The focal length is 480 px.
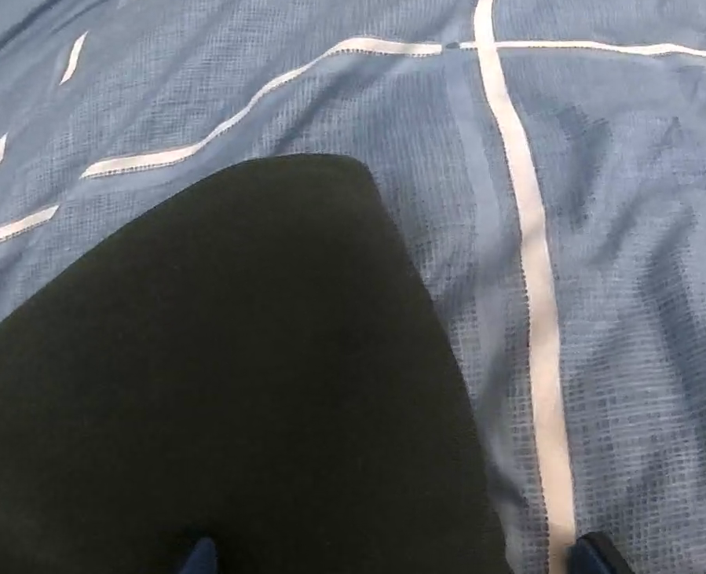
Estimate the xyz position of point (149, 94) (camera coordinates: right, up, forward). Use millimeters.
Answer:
(-100, 100, 215)

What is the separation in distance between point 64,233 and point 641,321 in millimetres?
228

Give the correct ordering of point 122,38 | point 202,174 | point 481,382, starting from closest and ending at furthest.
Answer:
1. point 481,382
2. point 202,174
3. point 122,38

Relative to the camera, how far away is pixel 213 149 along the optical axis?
196mm

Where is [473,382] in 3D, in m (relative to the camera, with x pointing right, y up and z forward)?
(0.031, -0.024, 0.120)

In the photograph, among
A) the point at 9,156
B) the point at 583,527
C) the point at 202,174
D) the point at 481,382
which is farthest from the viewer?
the point at 9,156

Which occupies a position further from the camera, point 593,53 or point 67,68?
point 67,68

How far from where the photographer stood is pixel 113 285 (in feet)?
0.437

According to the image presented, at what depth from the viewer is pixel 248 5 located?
0.717 ft

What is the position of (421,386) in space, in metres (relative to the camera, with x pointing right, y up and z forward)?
(0.016, -0.023, 0.109)

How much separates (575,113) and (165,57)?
0.193 meters

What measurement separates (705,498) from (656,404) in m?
0.027

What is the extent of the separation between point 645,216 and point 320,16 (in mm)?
167

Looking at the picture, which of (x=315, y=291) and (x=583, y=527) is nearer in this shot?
(x=583, y=527)

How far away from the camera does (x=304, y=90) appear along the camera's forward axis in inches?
7.26

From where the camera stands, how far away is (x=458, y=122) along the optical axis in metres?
0.170

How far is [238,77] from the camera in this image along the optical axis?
0.210 meters

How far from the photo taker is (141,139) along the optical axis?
208 mm

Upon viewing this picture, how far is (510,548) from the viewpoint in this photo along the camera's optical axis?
0.309 feet

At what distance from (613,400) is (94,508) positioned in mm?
138

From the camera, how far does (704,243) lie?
119mm

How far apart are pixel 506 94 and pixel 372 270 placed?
10.3cm

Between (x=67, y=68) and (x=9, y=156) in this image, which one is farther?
(x=67, y=68)
